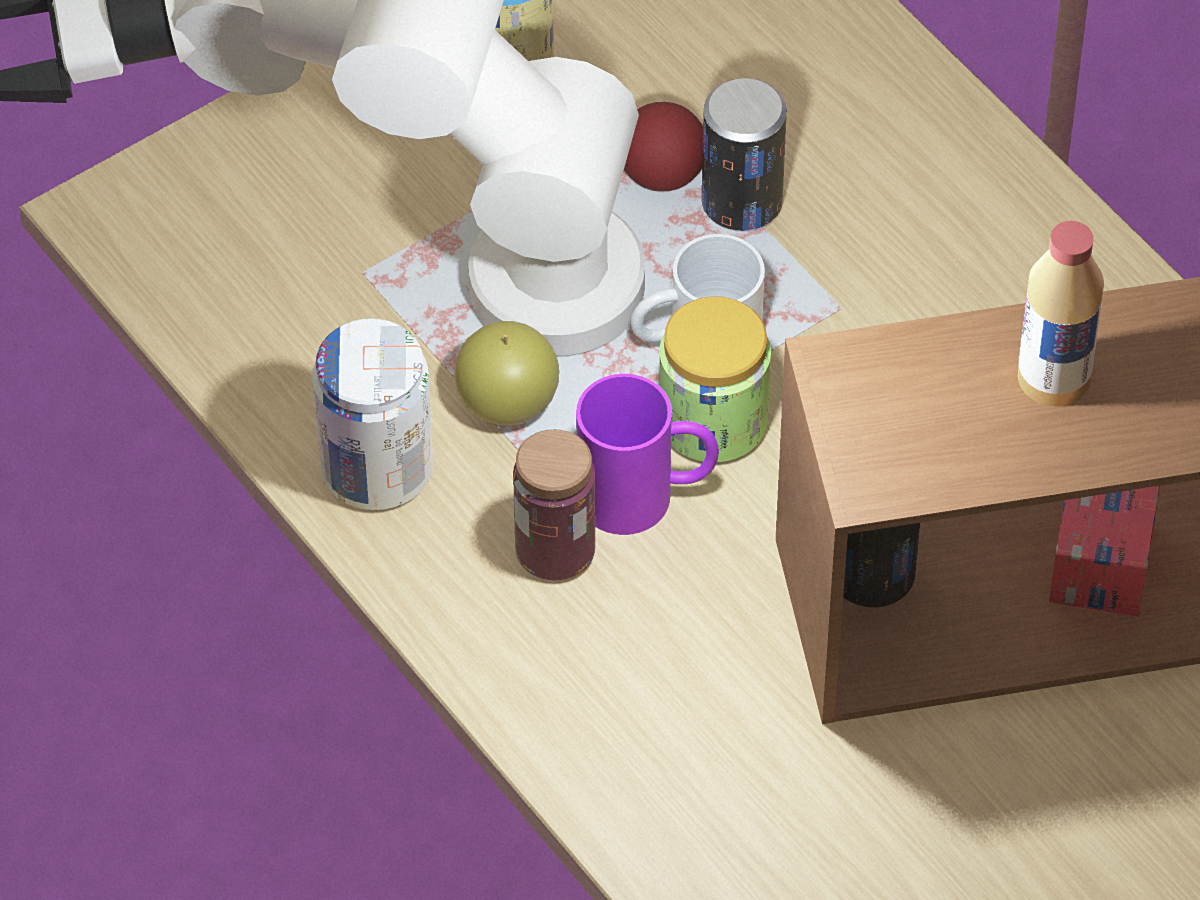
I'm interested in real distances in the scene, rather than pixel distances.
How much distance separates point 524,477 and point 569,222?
21.7 centimetres

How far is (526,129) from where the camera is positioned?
11.660 ft

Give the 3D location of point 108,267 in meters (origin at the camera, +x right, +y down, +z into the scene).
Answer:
(-0.397, -0.147, 3.768)

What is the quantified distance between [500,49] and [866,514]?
0.494 m

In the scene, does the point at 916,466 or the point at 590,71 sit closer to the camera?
the point at 916,466

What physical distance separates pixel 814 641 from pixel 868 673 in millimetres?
65

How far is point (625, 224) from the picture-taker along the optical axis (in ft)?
12.296

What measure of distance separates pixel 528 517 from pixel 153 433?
1.208 meters

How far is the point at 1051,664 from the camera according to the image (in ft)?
11.584

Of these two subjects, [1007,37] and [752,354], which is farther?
[1007,37]

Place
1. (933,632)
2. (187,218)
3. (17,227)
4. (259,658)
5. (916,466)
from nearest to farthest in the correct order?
(916,466)
(933,632)
(187,218)
(259,658)
(17,227)

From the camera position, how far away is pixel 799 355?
11.128 feet

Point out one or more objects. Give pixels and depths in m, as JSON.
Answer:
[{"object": "can", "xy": [743, 154], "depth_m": 3.702}]

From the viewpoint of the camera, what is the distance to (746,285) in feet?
12.173

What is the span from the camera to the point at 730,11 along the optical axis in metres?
3.927

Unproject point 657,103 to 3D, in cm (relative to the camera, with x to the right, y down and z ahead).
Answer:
(4.7, -28.1, 378.0)

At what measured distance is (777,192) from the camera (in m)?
3.765

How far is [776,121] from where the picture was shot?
12.127 feet
